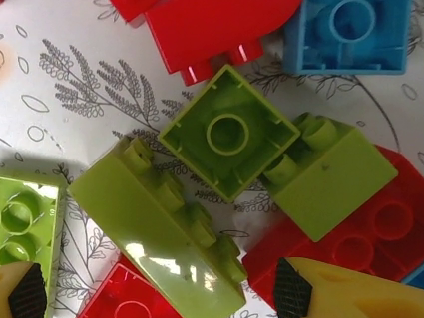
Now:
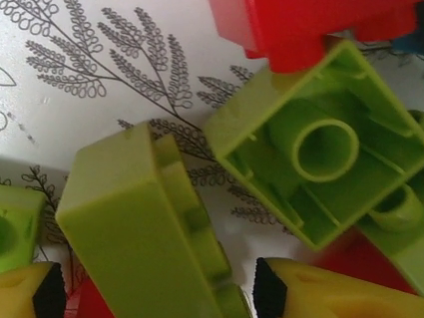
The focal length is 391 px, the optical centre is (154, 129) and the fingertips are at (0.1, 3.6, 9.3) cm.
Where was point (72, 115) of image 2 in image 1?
[82, 128]
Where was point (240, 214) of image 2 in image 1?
[201, 196]
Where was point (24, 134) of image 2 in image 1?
[53, 142]
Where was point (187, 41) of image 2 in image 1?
[152, 77]
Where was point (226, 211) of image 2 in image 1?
[191, 194]
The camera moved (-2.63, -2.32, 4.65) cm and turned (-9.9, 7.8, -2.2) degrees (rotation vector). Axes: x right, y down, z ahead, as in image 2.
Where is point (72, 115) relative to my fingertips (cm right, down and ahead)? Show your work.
Same point in image 1: (82, 128)
Lens distortion: small
Without the rotation = (82, 128) rotated by (9.9, -7.8, 2.2) degrees = (25, 54)
Disparity in y = 54 - 115 = -61 px
Pixels from centre = 54 - 129 = -75 px
Depth = (focal length × move down - pixels from centre × move ahead) / disparity = (391 × (-2.32) - (-75) × 4.65) / (-61) = (-907.12 - (-348.75)) / (-61) = -558.37 / (-61) = 9.2 cm
Right of the camera = (x - centre x) × depth / focal length = (72 - 154) × 9.2 / 391 = -1.9 cm
Down from the camera = (y - centre y) × depth / focal length = (115 - 129) × 9.2 / 391 = -0.3 cm
From the fingertips = (right, down, depth) - fingertips = (-1.9, -0.3, 9.2) - (0.1, 3.6, 9.3) = (-2.0, -3.9, -0.1) cm
If I closed now, would that point be between the fingertips? no
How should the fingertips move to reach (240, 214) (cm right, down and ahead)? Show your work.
Same point in image 1: (201, 196)
Lens distortion: small
Without the rotation = (201, 196) rotated by (9.9, -7.8, 2.2) degrees = (146, 128)
Disparity in x = 146 - 240 = -94 px
Pixels from centre = 146 - 154 = -8 px
Depth = (focal length × move right - pixels from centre × move ahead) / disparity = (391 × (-2.63) - (-8) × 4.65) / (-94) = (-1028.33 - (-37.2)) / (-94) = -991.13 / (-94) = 10.5 cm
Right of the camera = (x - centre x) × depth / focal length = (240 - 154) × 10.5 / 391 = 2.3 cm
Down from the camera = (y - centre y) × depth / focal length = (214 - 129) × 10.5 / 391 = 2.3 cm
From the fingertips = (right, down, depth) - fingertips = (2.3, 2.3, 10.5) - (0.1, 3.6, 9.3) = (2.2, -1.3, 1.2) cm
If I closed now, would that point be between the fingertips? no
